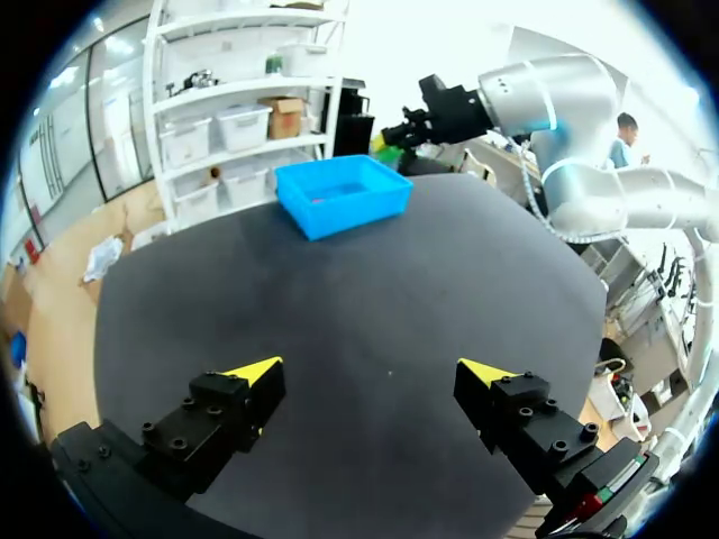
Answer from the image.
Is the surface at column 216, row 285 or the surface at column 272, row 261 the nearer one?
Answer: the surface at column 216, row 285
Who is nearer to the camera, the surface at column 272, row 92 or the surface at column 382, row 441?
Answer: the surface at column 382, row 441
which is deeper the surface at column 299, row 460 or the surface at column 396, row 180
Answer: the surface at column 396, row 180
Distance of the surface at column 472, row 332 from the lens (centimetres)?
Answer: approximately 31 centimeters
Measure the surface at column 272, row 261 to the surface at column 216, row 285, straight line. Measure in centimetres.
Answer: approximately 10 centimeters
